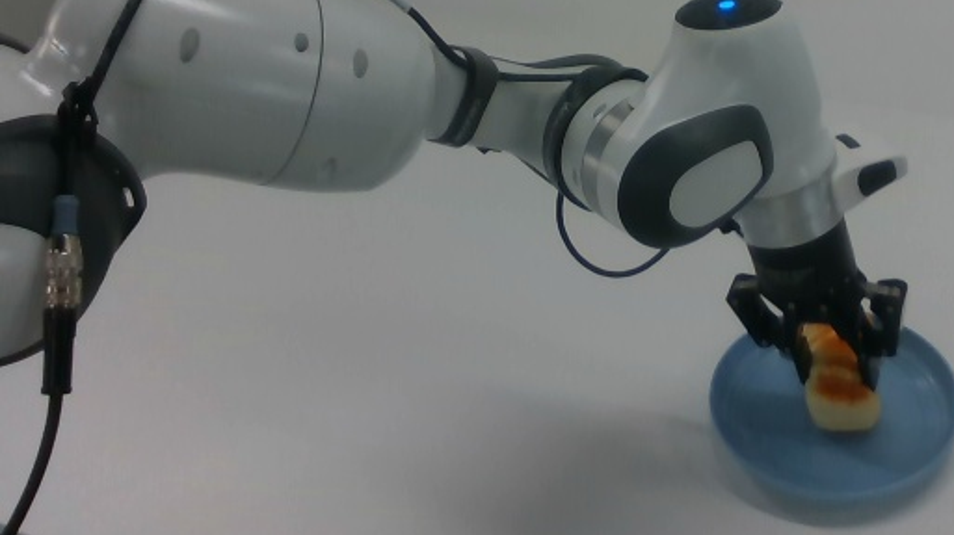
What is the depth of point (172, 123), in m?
0.53
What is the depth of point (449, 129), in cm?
73.2
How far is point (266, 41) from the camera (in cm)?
54.2
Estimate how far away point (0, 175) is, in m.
0.46
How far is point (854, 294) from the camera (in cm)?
83.5
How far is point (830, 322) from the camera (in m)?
0.85
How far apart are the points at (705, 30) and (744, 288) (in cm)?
26.4
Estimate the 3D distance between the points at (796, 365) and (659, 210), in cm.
28.2
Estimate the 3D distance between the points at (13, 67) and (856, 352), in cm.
61.6
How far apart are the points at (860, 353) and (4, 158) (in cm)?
62.3
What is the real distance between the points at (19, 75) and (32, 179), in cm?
8.2
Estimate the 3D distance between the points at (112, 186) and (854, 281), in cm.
53.1
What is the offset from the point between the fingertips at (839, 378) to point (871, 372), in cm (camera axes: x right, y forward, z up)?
1.8, -2.9, 1.1
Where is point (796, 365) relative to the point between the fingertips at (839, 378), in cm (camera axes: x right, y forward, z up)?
-3.6, -0.7, 1.2
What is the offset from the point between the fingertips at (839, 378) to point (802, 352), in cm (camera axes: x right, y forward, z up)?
-3.1, -0.6, 2.2
